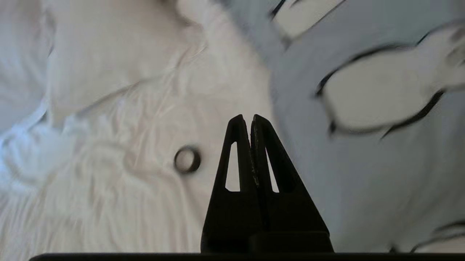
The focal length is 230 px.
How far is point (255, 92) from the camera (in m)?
0.400
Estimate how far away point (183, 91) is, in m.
0.579
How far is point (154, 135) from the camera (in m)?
0.553
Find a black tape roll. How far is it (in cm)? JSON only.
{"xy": [187, 159], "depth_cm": 47.1}
